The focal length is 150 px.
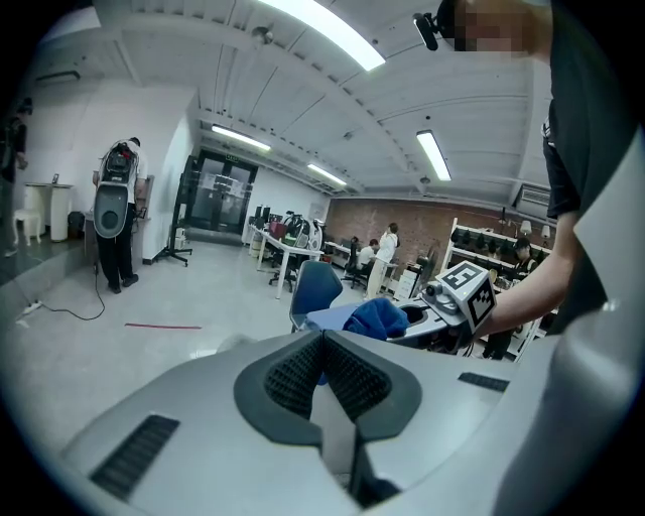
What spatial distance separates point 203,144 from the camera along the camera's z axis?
2.90m

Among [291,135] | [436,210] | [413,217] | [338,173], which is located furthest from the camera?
[338,173]

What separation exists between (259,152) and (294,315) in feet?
13.83

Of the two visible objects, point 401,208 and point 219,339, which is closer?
point 219,339

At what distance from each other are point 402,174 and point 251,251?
4098mm

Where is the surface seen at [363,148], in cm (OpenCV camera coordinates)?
(82.0, -217.4, 265.8)

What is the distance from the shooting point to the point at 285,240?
1979 millimetres

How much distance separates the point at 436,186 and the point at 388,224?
158.2 centimetres

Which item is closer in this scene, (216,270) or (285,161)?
(216,270)

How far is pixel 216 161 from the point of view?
3585 mm

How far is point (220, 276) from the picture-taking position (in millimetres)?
2151

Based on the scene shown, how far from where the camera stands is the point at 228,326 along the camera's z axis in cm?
125.8

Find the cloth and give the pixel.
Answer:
[377,318]

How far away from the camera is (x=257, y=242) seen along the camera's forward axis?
3.66 meters

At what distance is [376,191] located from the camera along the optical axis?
439.9 centimetres

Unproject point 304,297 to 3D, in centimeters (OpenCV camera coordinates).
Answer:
(-12.4, 29.1, 104.7)

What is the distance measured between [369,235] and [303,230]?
117.48 inches

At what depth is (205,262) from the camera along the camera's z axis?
2.45 metres
